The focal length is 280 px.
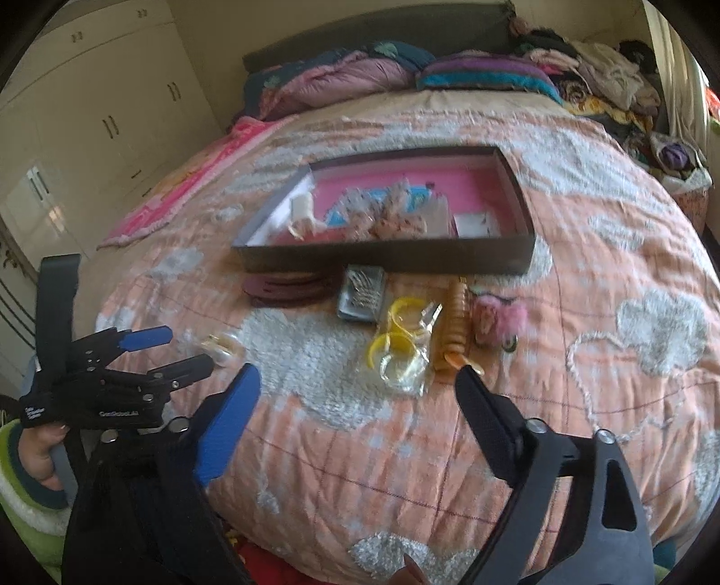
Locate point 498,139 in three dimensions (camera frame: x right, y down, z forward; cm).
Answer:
(26.8, -29.6, 41.6)

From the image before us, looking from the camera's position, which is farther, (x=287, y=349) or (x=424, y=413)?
(x=287, y=349)

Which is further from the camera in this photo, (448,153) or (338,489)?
(448,153)

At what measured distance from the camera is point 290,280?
266 mm

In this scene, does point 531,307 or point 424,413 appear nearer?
point 424,413

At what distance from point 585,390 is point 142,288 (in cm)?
59.0

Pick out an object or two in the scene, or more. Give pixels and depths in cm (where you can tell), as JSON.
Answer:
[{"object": "green sleeve", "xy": [31, 529]}, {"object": "amber spiral clip", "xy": [455, 330], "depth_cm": 18.3}]

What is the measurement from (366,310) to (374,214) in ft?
0.348

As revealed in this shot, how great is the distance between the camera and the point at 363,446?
159 mm

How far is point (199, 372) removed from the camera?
17.3 centimetres

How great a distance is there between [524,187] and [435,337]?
0.250 metres

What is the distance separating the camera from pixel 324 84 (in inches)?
40.99

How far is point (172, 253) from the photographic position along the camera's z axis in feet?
1.401

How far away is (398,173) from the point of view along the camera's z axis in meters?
0.378

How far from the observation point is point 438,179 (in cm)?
34.0

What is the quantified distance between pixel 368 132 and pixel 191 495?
67.4 centimetres

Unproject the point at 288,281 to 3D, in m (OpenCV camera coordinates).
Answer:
(-0.068, -0.014, 0.266)

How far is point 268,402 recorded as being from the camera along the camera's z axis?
0.195 meters
